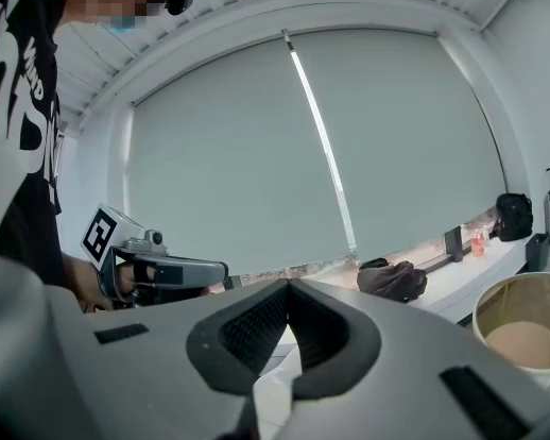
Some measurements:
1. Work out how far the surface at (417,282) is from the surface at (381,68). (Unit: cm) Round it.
~147 centimetres
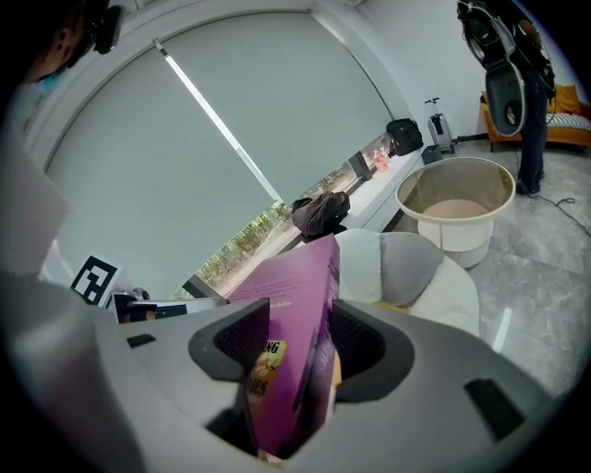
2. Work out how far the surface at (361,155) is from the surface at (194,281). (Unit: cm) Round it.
~164 centimetres
